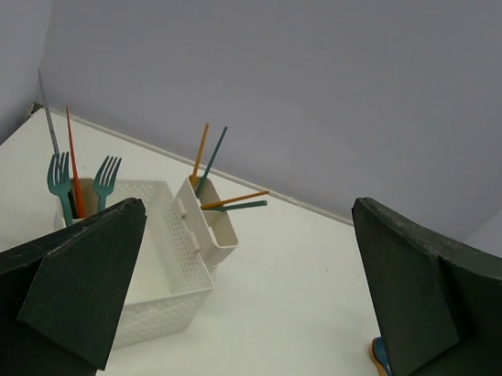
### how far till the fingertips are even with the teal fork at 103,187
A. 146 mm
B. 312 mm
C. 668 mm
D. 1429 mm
A.

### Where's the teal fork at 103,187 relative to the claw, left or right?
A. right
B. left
B.

